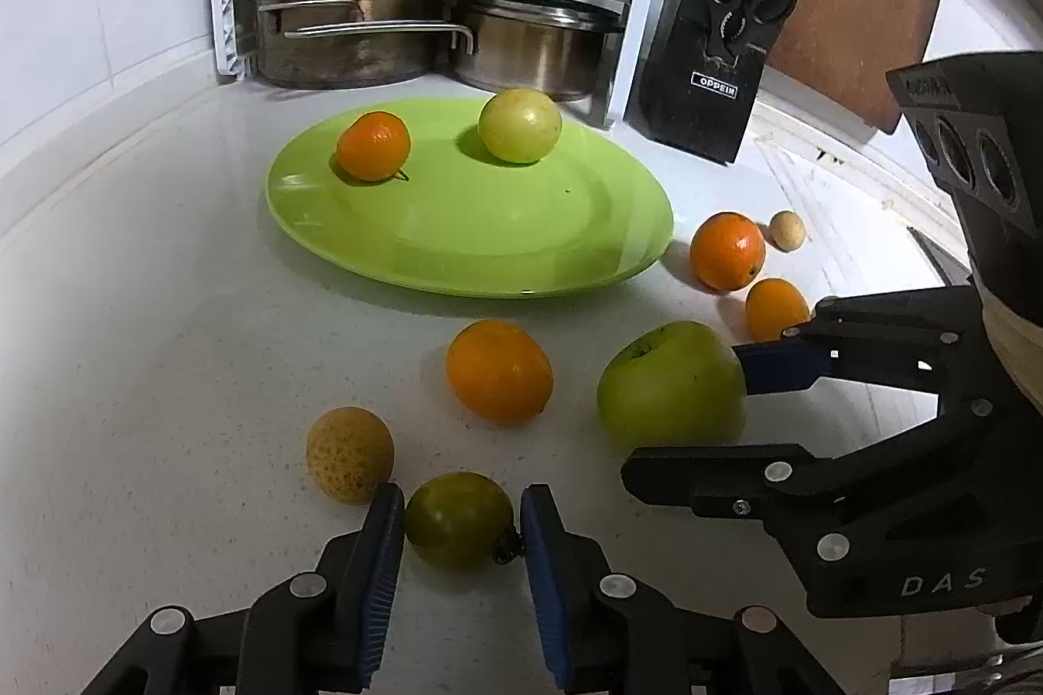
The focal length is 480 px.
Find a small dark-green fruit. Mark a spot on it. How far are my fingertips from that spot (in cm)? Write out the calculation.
Where the fingertips would meet: at (461, 501), depth: about 13.1 cm
Small dark-green fruit: at (460, 521), depth: about 11.1 cm
Ahead = object depth - fingertip depth = 11.1 - 13.1 = -2.0 cm
Right of the fingertips: about 0.0 cm
Down from the fingertips: about 0.0 cm
Straight-line distance = sqrt(ahead^2 + right^2 + down^2) = sqrt((-2.0)^2 + 0.0^2 + 0.0^2) = 2.0 cm
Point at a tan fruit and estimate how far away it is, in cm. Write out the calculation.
Position in the image: (350, 455)
Edge pixels: (350, 407), (350, 505)
Span in the image = 505 - 407 = 98 px
Actual span: about 2.8 cm
Depth = focal length * actual span / span in the image = 480 * 2.8 / 98 = 13.7 cm
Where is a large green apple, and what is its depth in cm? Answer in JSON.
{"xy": [671, 386], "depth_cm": 12.4}
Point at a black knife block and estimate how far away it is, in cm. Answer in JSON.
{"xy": [716, 53], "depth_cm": 28.0}
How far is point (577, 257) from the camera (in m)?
0.204
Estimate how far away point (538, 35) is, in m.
0.329
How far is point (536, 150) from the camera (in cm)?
25.7
